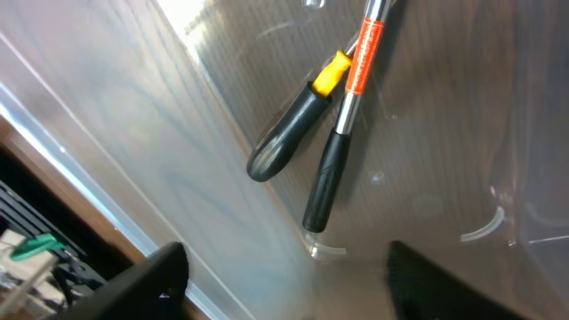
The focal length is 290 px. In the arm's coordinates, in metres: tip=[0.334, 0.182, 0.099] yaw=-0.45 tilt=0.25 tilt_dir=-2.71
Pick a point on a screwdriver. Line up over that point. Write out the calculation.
Screwdriver: at (334, 156)
Going straight down, the gripper lands at: (307, 127)
Offset right in the picture ~ 0.017 m
Offset up in the picture ~ -0.017 m
Picture right, in the arm's axes = (cos(yaw), sin(yaw)) = (cos(-0.45), sin(-0.45)) = (0.900, -0.435)
Picture up, in the arm's axes = (-sin(yaw), cos(yaw)) = (0.435, 0.900)
Move = offset right * picture right + offset up * picture up = 0.017 * (0.900, -0.435) + (-0.017) * (0.435, 0.900) = (0.008, -0.023) m
New position = tip + move = (0.334, 0.182) + (0.008, -0.023) = (0.342, 0.159) m
Length of the move = sqrt(0.008**2 + (-0.023)**2) = 0.024 m
Already lined up (within 0.02 m)? 0.024 >= 0.02, so no
